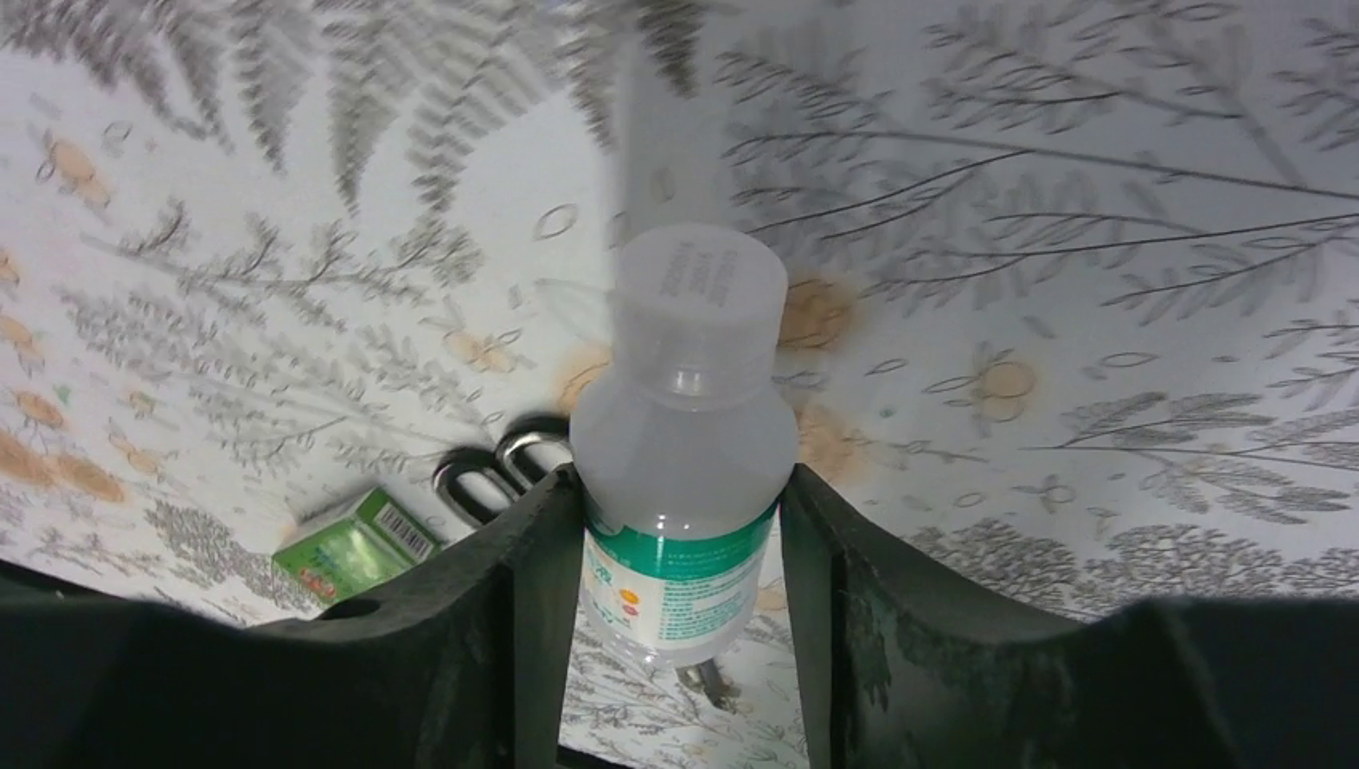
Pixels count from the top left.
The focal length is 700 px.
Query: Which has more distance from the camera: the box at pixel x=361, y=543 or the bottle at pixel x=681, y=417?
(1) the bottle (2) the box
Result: 2
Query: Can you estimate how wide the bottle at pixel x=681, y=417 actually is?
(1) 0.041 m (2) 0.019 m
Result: 1
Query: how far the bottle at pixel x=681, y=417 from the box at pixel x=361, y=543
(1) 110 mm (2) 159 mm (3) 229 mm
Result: 2
